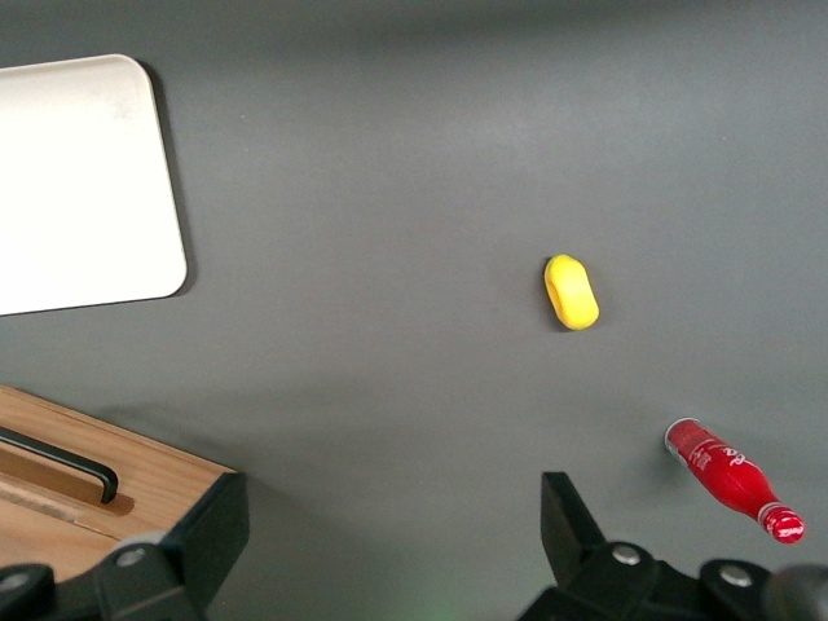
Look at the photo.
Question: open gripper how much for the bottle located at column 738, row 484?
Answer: about 2 inches

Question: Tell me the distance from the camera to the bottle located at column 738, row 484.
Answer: about 19 inches

